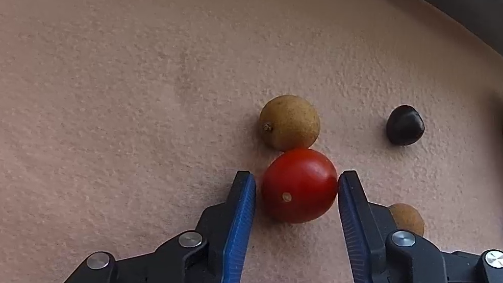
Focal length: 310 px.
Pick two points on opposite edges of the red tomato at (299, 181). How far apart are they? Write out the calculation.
Actual size ~ 3.0 cm
Edge pixels: (299, 148), (299, 222)
Size in pixels = 222 - 148 = 74 px
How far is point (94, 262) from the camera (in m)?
0.064
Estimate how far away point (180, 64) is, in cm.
14.2
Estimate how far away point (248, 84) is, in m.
0.156
